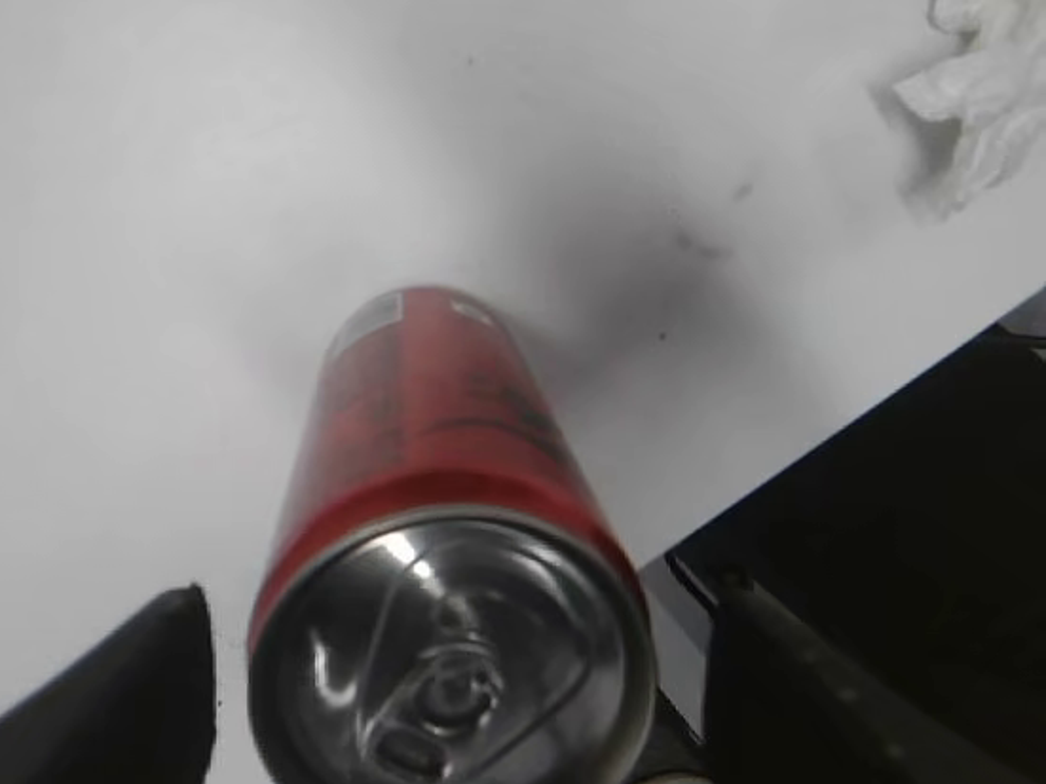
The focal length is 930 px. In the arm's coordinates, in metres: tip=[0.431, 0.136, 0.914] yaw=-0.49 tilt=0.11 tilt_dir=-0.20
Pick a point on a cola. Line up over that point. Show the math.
Cola: pixel (439, 557)
Where the gripper would land: (459, 658)
Error right in the picture ≈ -0.003 m
Error up in the picture ≈ 0.014 m
Picture right, in the arm's axes = (cos(yaw), sin(yaw)) = (cos(-0.49), sin(-0.49)) = (0.882, -0.471)
Picture up, in the arm's axes = (-sin(yaw), cos(yaw)) = (0.471, 0.882)
Move = error right * picture right + error up * picture up = -0.003 * (0.882, -0.471) + 0.014 * (0.471, 0.882) = (0.004, 0.014) m
New position = tip + move = (0.431, 0.136) + (0.004, 0.014) = (0.435, 0.150) m
Distance to move = sqrt(0.004^2 + 0.014^2) = 0.015 m
Lined up to begin with (within 0.02 m)? 0.015 < 0.02, so yes
